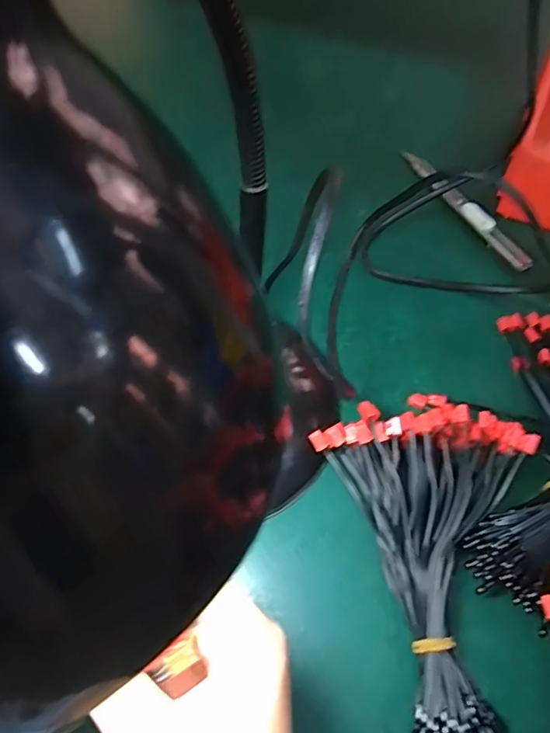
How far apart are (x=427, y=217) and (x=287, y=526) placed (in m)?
0.242

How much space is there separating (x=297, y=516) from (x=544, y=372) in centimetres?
17.5

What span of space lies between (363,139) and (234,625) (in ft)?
1.261

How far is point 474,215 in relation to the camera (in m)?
0.378

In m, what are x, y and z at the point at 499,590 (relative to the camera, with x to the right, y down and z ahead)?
(0.114, 0.113, 0.266)

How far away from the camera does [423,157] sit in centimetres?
41.8

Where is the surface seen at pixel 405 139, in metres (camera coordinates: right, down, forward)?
(0.105, -0.184, 0.426)

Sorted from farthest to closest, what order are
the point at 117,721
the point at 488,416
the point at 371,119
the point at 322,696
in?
the point at 371,119 > the point at 488,416 > the point at 322,696 > the point at 117,721

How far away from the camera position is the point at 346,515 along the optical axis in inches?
11.23

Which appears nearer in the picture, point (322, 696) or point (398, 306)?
point (322, 696)

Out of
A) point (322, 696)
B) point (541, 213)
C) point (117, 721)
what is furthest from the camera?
point (541, 213)

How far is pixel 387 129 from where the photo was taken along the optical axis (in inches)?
17.05

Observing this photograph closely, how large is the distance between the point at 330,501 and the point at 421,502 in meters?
0.049

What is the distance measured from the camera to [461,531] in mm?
262

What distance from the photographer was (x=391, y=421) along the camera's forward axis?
0.925 ft

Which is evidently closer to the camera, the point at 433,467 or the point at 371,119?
the point at 433,467

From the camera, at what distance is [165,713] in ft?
0.528

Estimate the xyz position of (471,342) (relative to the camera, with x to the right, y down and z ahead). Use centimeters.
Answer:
(12.7, -1.5, 34.0)

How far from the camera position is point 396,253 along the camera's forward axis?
0.365m

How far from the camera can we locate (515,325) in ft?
1.104

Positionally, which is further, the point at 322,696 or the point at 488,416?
the point at 488,416

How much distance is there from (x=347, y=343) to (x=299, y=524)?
117mm

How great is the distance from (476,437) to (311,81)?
35.4 centimetres
